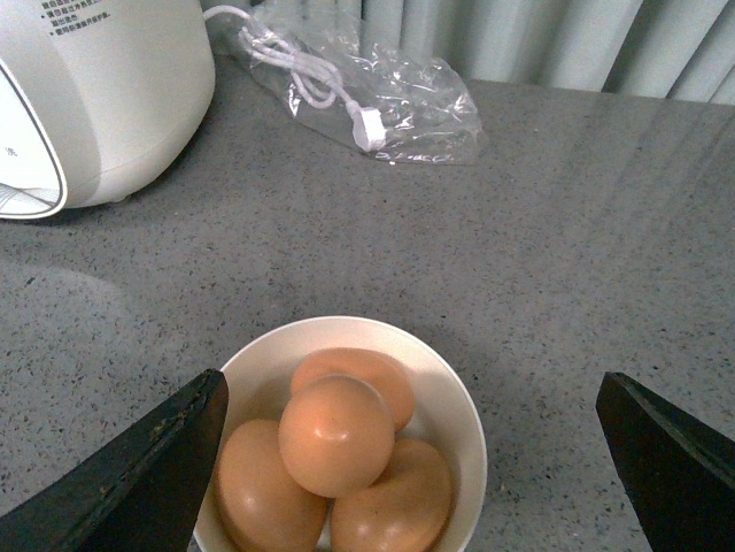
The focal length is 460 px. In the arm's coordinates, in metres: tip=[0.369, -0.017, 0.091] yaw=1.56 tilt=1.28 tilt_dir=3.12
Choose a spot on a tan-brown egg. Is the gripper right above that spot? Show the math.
Tan-brown egg: at (399, 514)
Spot straight below the gripper: (382, 512)
Gap right in the picture ~ 0.006 m
Gap up in the picture ~ -0.001 m
Picture right, in the arm's axes = (cos(yaw), sin(yaw)) = (cos(1.56), sin(1.56)) = (0.011, 1.000)
Picture up, in the arm's axes = (-sin(yaw), cos(yaw)) = (-1.000, 0.011)
Move = gap right * picture right + gap up * picture up = 0.006 * (0.011, 1.000) + (-0.001) * (-1.000, 0.011) = (0.001, 0.006) m
Goal = tip + move = (0.369, -0.017) + (0.001, 0.006) = (0.370, -0.011) m
Length of the move = sqrt(0.001**2 + 0.006**2) = 0.006 m
Lined up (within 0.02 m)? 0.006 < 0.02, so yes
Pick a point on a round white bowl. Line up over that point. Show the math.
Round white bowl: at (258, 373)
Spot straight below the gripper: (382, 512)
Gap right in the picture ~ -0.055 m
Gap up in the picture ~ 0.058 m
Picture right, in the arm's axes = (cos(yaw), sin(yaw)) = (cos(1.56), sin(1.56)) = (0.011, 1.000)
Picture up, in the arm's axes = (-sin(yaw), cos(yaw)) = (-1.000, 0.011)
Move = gap right * picture right + gap up * picture up = -0.055 * (0.011, 1.000) + 0.058 * (-1.000, 0.011) = (-0.059, -0.054) m
Goal = tip + move = (0.369, -0.017) + (-0.059, -0.054) = (0.310, -0.071) m
Length of the move = sqrt((-0.059)**2 + (-0.054)**2) = 0.080 m
Already lined up (within 0.02 m)? 0.080 >= 0.02, so no
